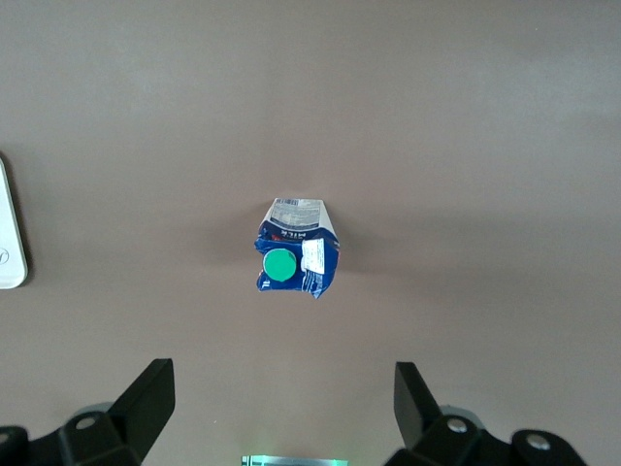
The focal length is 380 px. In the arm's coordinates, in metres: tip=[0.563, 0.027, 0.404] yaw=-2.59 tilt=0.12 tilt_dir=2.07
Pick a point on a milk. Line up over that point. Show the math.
Milk: at (295, 257)
Spot straight below the gripper: (300, 243)
Gap right in the picture ~ -0.006 m
Gap up in the picture ~ -0.015 m
Picture right, in the arm's axes = (cos(yaw), sin(yaw)) = (cos(-2.59), sin(-2.59)) = (-0.852, -0.524)
Picture up, in the arm's axes = (-sin(yaw), cos(yaw)) = (0.524, -0.852)
Move = gap right * picture right + gap up * picture up = -0.006 * (-0.852, -0.524) + (-0.015) * (0.524, -0.852) = (-0.003, 0.016) m
Goal = tip + move = (0.563, 0.027) + (-0.003, 0.016) = (0.560, 0.043) m
Distance to move = sqrt((-0.003)**2 + 0.016**2) = 0.016 m
Lined up before moving (within 0.02 m)? 0.016 < 0.02, so yes
